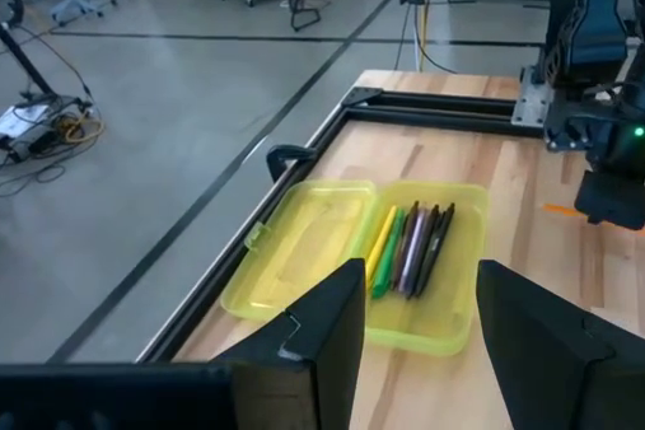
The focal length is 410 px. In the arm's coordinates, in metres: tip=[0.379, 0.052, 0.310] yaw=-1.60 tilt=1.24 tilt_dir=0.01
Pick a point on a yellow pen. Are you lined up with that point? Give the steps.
Yellow pen: at (375, 252)
Going straight down, the gripper lands: below the picture
Error right in the picture ≈ -0.049 m
Error up in the picture ≈ 0.274 m
Picture right, in the arm's axes = (cos(yaw), sin(yaw)) = (cos(-1.60), sin(-1.60)) = (-0.029, -1.000)
Picture up, in the arm's axes = (-sin(yaw), cos(yaw)) = (1.000, -0.029)
Move = error right × picture right + error up × picture up = -0.049 × (-0.029, -1.000) + 0.274 × (1.000, -0.029) = (0.275, 0.041) m
New position = tip + move = (0.379, 0.052) + (0.275, 0.041) = (0.654, 0.093) m
Length of the move = √(0.275² + 0.041²) = 0.278 m
Lined up (within 0.02 m)? 0.278 ≥ 0.02, so no
